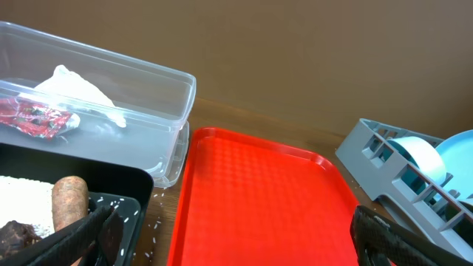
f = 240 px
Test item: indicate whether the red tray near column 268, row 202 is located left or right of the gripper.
right
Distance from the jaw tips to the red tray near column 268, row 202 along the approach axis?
roughly 21.0 centimetres
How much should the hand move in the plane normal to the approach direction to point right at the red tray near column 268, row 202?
right by 4.8 centimetres, down by 18.2 centimetres
